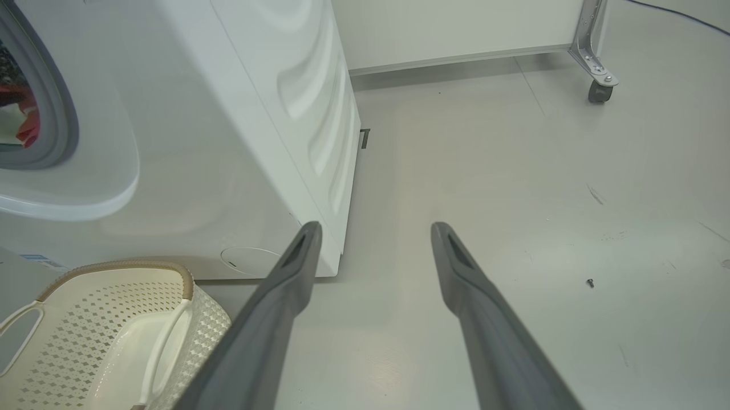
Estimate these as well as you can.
Input: How far from the camera would you say pixel (604, 32) is? No need to be exact.
Output: 0.68 metres
Input: Pick the nearer of pixel (574, 250) and pixel (583, 374).
Output: pixel (583, 374)
Input: Of pixel (94, 396) and pixel (600, 371), which has the smaller depth?
Output: pixel (600, 371)
Input: Pixel (124, 130) is how far from the camera? No need to be exact.
Output: 0.26 metres
Input: Pixel (574, 250) is how far from pixel (94, 396)? No need to be exact.
Output: 0.83 metres
